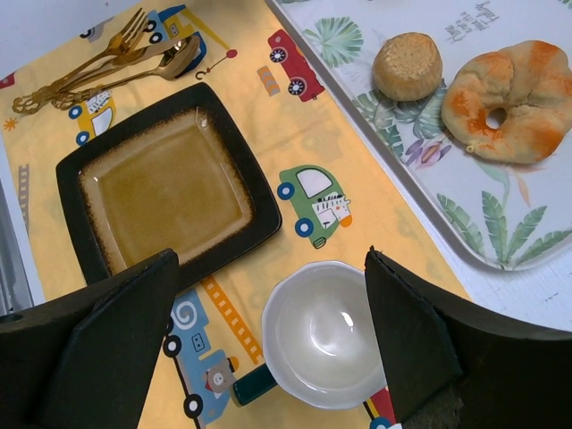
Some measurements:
Question: How much more remote from the camera is point (71, 262) than the white cup at (326, 335)?
Answer: 68 millimeters

